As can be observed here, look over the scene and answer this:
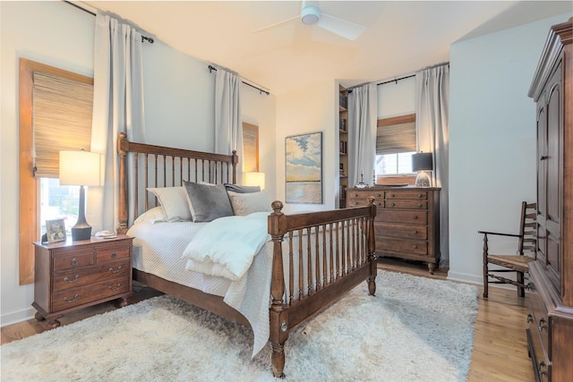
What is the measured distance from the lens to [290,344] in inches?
71.4

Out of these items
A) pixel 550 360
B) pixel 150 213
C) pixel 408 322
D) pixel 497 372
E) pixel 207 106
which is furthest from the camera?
pixel 207 106

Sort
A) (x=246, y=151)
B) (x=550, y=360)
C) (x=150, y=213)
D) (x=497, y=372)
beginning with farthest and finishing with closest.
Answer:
1. (x=246, y=151)
2. (x=150, y=213)
3. (x=497, y=372)
4. (x=550, y=360)

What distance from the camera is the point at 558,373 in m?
1.04

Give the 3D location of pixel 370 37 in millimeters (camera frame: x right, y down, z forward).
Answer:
(948, -1744, 3096)

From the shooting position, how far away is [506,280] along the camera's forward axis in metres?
2.59

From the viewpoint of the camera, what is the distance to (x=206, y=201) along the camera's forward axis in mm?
2771

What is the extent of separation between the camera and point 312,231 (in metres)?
2.28

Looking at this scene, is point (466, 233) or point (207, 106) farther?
point (207, 106)

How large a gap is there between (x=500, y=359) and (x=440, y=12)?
293 centimetres

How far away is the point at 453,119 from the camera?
3.25 m

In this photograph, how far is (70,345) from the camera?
5.93 feet

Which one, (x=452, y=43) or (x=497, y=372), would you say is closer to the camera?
(x=497, y=372)

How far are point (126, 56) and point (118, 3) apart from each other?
477 millimetres

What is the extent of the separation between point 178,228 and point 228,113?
2.17 meters

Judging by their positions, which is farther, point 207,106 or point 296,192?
point 296,192

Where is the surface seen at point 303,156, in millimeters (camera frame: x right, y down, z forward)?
(302, -605, 4734)

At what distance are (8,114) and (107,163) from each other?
78cm

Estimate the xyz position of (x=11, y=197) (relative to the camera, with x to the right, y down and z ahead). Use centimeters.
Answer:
(-222, 5, 221)

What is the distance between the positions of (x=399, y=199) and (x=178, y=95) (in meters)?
3.18

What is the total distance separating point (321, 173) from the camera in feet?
15.0

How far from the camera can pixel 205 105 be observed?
379cm

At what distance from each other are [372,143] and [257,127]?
6.38ft
